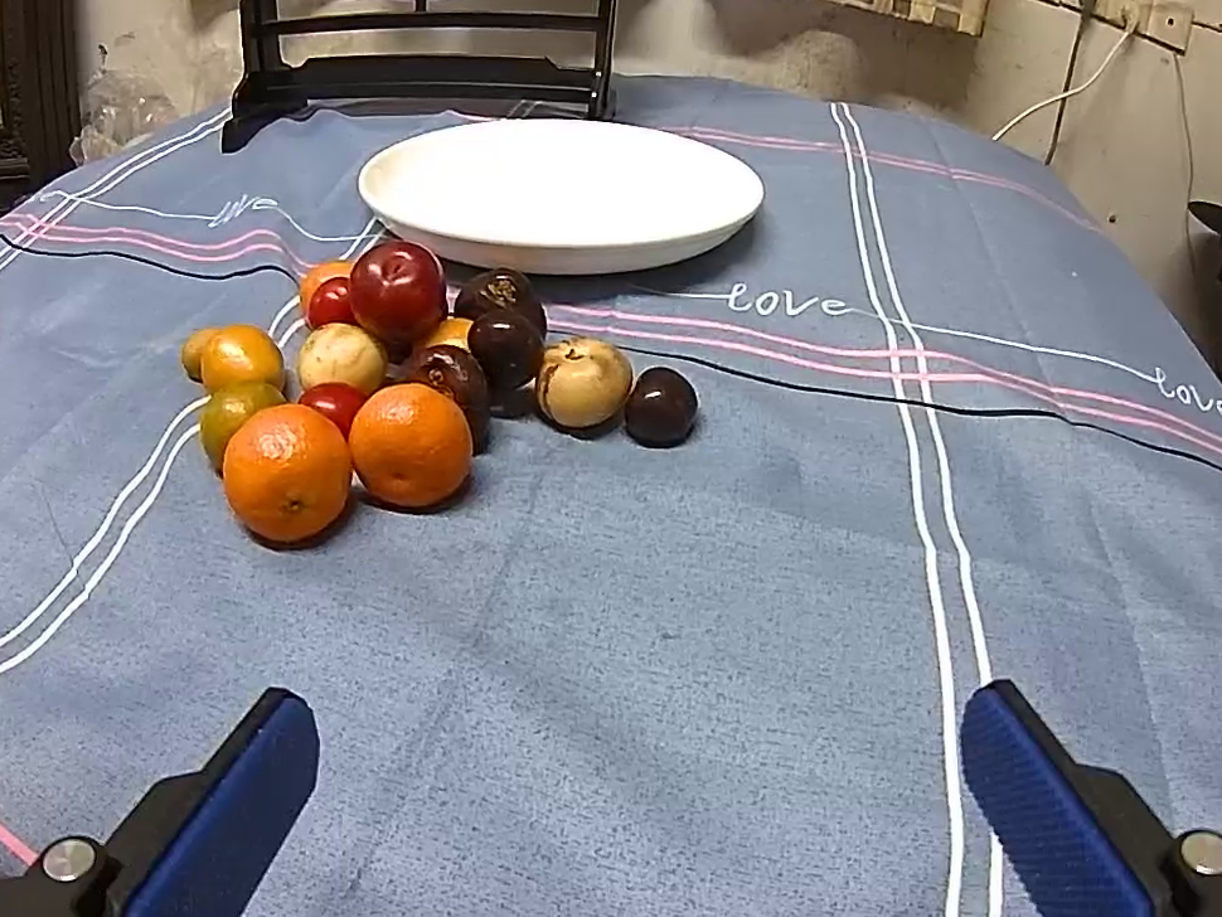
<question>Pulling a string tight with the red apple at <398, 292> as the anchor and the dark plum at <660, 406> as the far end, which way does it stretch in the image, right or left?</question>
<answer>right</answer>
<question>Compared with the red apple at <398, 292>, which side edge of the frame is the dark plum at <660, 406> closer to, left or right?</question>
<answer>right</answer>
